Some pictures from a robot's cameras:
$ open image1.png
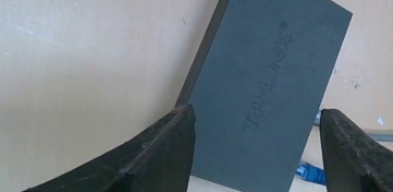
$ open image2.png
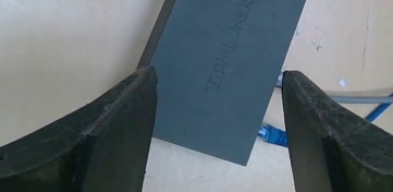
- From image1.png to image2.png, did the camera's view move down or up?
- Down.
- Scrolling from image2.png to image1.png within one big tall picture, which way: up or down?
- Up.
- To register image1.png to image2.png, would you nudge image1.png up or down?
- Up.
